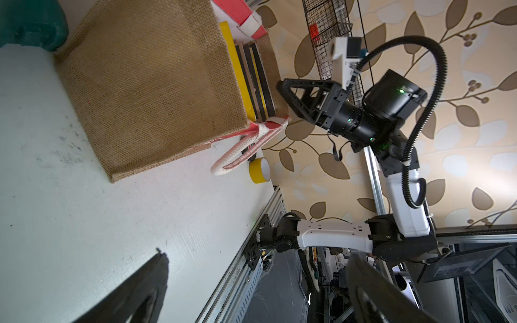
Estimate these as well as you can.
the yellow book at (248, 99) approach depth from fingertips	30 cm
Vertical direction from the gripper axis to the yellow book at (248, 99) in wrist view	up
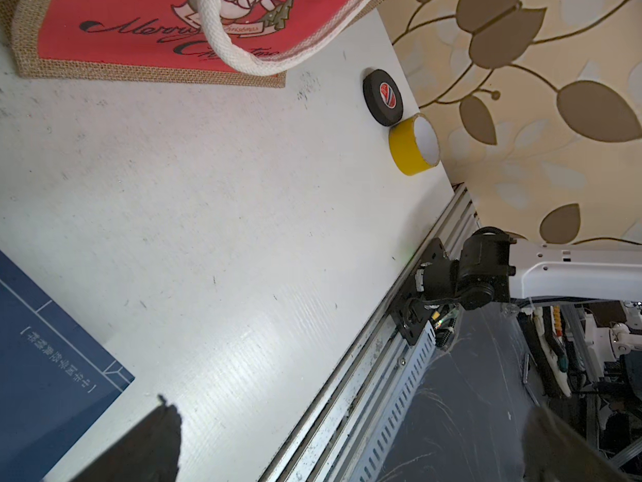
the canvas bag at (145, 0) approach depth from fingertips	21 cm
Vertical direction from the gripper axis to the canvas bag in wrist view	up
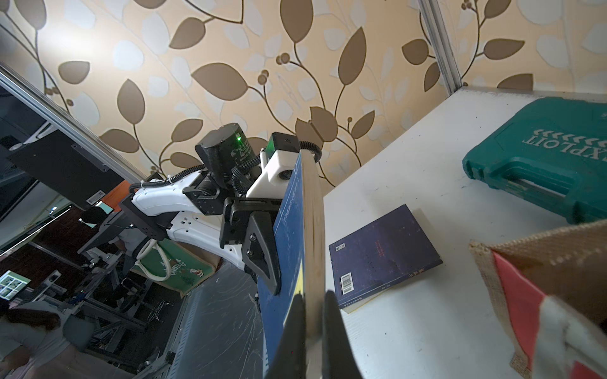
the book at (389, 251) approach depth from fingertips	27 cm
